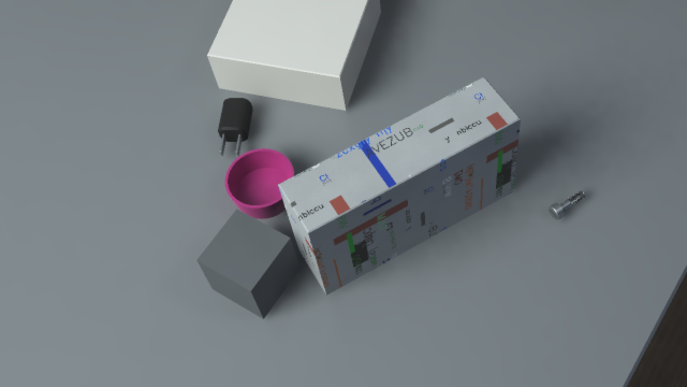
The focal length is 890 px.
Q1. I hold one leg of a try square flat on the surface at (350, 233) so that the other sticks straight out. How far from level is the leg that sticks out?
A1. 0 degrees

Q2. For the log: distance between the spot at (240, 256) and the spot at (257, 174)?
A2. 4.0 inches

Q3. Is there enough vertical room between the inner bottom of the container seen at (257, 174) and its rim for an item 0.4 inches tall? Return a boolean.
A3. true

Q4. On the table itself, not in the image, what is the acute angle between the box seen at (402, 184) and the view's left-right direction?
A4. 29 degrees

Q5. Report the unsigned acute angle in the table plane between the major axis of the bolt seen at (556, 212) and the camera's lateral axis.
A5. 33 degrees

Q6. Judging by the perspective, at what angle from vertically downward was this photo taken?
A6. 32 degrees

